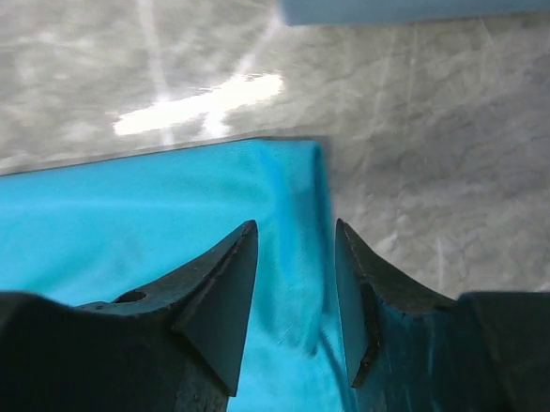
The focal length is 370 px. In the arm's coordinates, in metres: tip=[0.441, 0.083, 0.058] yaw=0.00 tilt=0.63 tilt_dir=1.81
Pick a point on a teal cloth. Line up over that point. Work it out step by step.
Teal cloth: pixel (92, 231)
Spot straight below the gripper: (311, 202)
Offset right in the picture ≈ -0.130 m
Offset up in the picture ≈ -0.025 m
Picture right, in the arm's axes = (cos(yaw), sin(yaw)) = (cos(0.00), sin(0.00)) = (1.000, 0.000)
Picture up, in the arm's axes = (-sin(yaw), cos(yaw)) = (0.000, 1.000)
Move = offset right × picture right + offset up × picture up = -0.130 × (1.000, 0.000) + (-0.025) × (0.000, 1.000) = (-0.130, -0.025) m
Goal = tip + move = (0.441, 0.083) + (-0.130, -0.025) = (0.311, 0.058) m
Length of the move = √((-0.130)² + (-0.025)²) = 0.132 m
Lined up before the move (within 0.02 m)? 0.132 ≥ 0.02, so no
